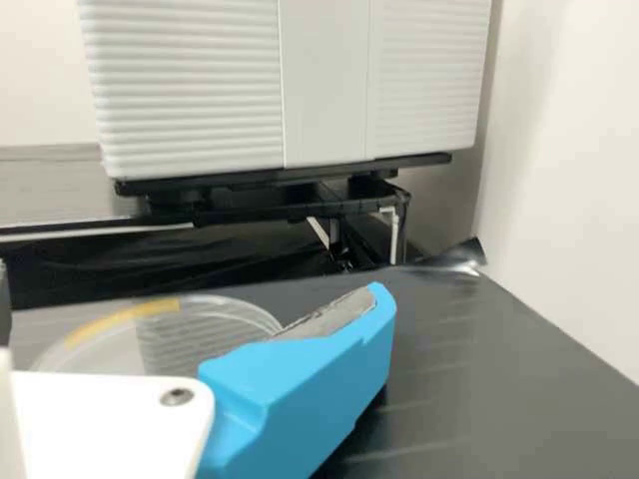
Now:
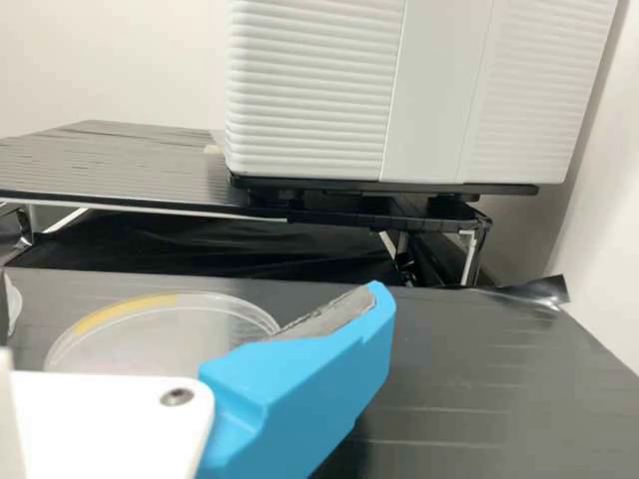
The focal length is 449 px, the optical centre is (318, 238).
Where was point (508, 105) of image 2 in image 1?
[406, 71]
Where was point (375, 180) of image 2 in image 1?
[280, 167]
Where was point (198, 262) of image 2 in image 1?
[118, 286]
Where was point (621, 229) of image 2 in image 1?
[534, 183]
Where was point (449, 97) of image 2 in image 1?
[343, 68]
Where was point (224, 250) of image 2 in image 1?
[147, 269]
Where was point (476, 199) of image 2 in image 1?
[394, 174]
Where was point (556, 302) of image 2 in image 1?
[475, 267]
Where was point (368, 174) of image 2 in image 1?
[270, 162]
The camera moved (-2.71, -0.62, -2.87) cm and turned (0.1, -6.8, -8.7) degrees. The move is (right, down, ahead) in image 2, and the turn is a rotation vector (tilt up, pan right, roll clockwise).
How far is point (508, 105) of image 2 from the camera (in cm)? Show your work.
Same point in image 1: (406, 71)
Lens distortion: small
With the camera's turn undone = (406, 71) rotated by (-0.1, 6.8, 8.7) degrees = (488, 86)
Disparity in x = 488 − 508 = -20 px
Pixels from centre = 488 − 318 = 170 px
Depth = (focal length × move right − pixels from centre × move ahead) / disparity = (449 × (-2.71) − 170 × (-2.87)) / (-20) = (-1216.79 − (-487.9)) / (-20) = -728.89 / (-20) = 36.4 cm
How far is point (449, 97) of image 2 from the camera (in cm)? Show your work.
Same point in image 1: (343, 68)
Lens distortion: small
With the camera's turn undone = (343, 68) rotated by (-0.1, 6.8, 8.7) degrees = (423, 76)
Disparity in x = 423 − 449 = -26 px
Pixels from centre = 423 − 318 = 105 px
Depth = (focal length × move right − pixels from centre × move ahead) / disparity = (449 × (-2.71) − 105 × (-2.87)) / (-26) = (-1216.79 − (-301.35)) / (-26) = -915.44 / (-26) = 35.2 cm
